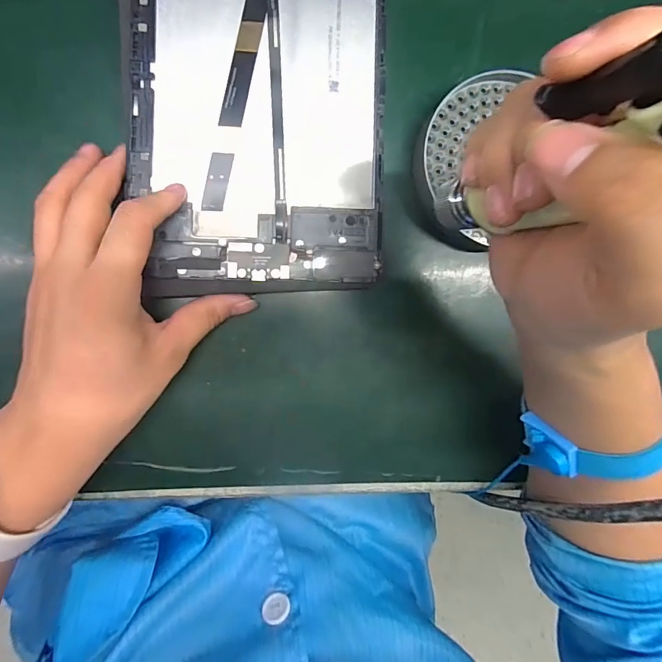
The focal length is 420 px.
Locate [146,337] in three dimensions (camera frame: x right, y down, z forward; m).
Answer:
(-0.099, 0.003, 0.217)

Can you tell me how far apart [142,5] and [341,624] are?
1.363 ft

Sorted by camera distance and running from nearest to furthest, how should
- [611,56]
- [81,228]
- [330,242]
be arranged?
[611,56] → [81,228] → [330,242]

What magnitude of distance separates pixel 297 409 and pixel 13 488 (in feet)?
0.525

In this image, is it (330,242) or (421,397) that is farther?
(421,397)

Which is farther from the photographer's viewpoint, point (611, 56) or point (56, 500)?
point (56, 500)

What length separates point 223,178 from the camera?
0.773 feet

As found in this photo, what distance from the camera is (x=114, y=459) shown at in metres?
0.261

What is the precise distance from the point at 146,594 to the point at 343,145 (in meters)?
0.321

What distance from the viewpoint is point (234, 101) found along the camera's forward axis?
23.0 cm

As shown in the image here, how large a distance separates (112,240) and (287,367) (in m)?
0.138

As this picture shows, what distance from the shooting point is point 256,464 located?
282 millimetres

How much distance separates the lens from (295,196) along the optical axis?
9.61 inches

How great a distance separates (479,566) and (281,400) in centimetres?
39.3

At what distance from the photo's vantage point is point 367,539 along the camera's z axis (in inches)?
16.47

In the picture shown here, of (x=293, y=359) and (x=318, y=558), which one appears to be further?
(x=318, y=558)

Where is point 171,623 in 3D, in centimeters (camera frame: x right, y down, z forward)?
(-11.2, 19.9, 30.3)

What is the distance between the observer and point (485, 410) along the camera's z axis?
0.315 m

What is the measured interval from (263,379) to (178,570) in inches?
6.00

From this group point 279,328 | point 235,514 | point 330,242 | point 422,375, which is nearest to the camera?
point 330,242

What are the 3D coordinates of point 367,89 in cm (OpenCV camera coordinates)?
(2.2, -14.9, 24.9)

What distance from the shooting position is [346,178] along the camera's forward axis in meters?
0.250

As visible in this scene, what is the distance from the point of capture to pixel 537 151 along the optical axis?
12.4 cm
